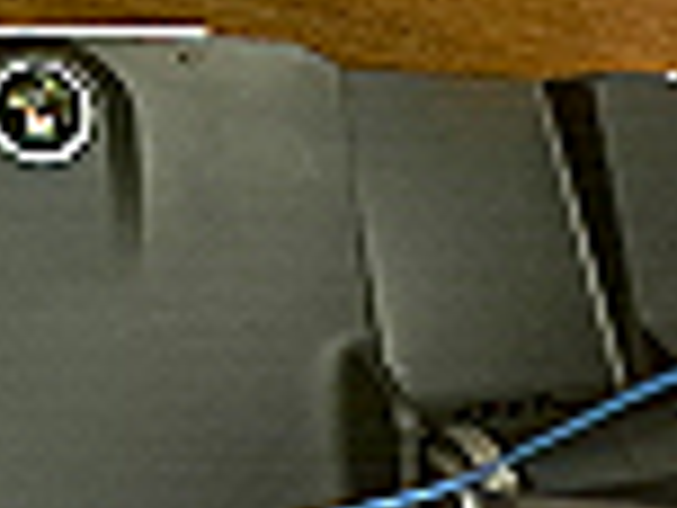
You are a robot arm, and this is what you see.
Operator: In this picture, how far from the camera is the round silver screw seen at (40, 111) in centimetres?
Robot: around 44.0 centimetres
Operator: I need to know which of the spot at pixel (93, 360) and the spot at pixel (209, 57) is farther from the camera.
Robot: the spot at pixel (209, 57)
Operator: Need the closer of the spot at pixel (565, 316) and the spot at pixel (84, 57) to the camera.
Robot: the spot at pixel (84, 57)
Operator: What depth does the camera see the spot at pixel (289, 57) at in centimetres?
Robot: around 50.7 centimetres
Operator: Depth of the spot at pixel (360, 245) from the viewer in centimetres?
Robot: around 48.0 centimetres
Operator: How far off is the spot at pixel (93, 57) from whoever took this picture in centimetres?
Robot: around 46.4 centimetres
